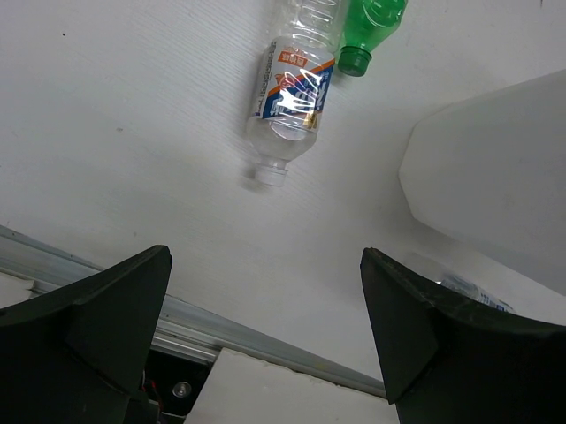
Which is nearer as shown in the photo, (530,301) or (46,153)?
(46,153)

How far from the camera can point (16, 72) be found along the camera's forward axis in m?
0.306

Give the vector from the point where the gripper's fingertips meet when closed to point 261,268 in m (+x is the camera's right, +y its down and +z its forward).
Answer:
(-0.012, 0.045, 0.250)

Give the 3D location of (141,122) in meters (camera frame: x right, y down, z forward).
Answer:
(-0.133, -0.091, 0.339)

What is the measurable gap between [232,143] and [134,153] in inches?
3.83

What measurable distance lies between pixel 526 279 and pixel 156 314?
0.563 m

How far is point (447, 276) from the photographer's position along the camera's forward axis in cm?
46.5

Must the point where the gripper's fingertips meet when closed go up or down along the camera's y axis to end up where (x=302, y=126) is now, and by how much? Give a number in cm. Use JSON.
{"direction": "up", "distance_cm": 9.7}

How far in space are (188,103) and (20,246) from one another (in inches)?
8.48

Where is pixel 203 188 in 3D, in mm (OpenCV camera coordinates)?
(-76, -28, 366)

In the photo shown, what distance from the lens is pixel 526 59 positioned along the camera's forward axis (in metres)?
0.439

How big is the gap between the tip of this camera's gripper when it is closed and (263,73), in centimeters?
22.5

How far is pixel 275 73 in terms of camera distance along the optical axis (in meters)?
0.305

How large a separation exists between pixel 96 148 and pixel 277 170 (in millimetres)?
176

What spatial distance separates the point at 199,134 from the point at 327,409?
0.382 m

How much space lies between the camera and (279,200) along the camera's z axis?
0.389 m

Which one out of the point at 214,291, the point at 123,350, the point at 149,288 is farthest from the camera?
the point at 214,291

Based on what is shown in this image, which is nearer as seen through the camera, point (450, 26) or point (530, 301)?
point (450, 26)

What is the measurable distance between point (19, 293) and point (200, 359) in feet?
0.651

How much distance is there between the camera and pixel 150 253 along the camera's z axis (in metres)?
0.133

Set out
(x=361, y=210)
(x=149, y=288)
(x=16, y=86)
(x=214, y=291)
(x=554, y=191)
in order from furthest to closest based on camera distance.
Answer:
(x=361, y=210), (x=214, y=291), (x=16, y=86), (x=554, y=191), (x=149, y=288)

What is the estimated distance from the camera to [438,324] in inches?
3.07

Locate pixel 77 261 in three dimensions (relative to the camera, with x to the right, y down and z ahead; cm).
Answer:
(-20.2, 4.6, 35.0)

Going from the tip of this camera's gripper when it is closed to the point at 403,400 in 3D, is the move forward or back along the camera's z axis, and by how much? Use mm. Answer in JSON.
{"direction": "back", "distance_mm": 50}

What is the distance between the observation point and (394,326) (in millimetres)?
107

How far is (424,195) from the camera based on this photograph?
38.0cm
